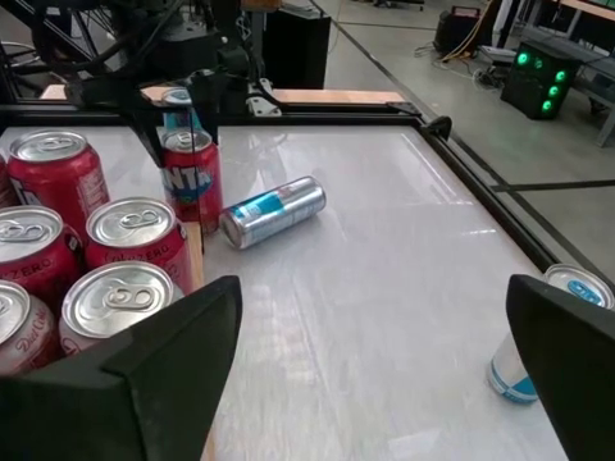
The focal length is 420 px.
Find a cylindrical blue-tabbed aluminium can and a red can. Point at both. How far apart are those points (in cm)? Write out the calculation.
Cylindrical blue-tabbed aluminium can: at (566, 277), depth ≈ 33.3 cm
Red can: at (191, 172), depth ≈ 44.6 cm
Difference in the image plane ≈ 35.4 cm
Depth difference = 44.6 - 33.3 = 11.3 cm
Straight-line distance = √(difference in the image plane² + depth difference²) = √(35.4² + 11.3²) = 37.2 cm
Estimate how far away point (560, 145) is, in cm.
319.2
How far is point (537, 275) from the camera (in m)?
0.54
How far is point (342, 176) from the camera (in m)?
0.67
